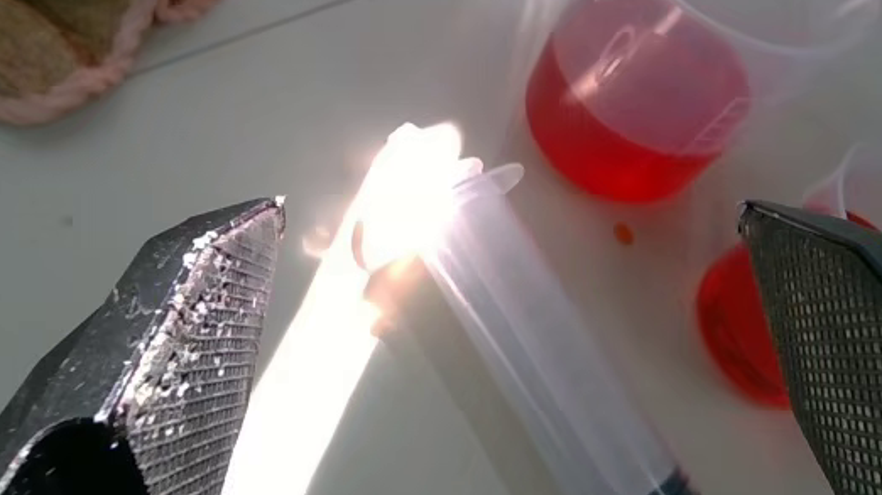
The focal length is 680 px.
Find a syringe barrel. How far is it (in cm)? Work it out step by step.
Pixel: (617, 475)
Opposite edges: (509, 401), (596, 346)
Apparent size = √((596 − 509)² + (401 − 346)²) = 103 px
Actual size ≈ 3.4 cm
Distance from the camera = focal length × actual size / apparent size = 680 × 3.4 / 103 = 22.4 cm
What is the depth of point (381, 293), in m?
0.24
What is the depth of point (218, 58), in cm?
28.0
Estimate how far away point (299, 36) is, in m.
0.29
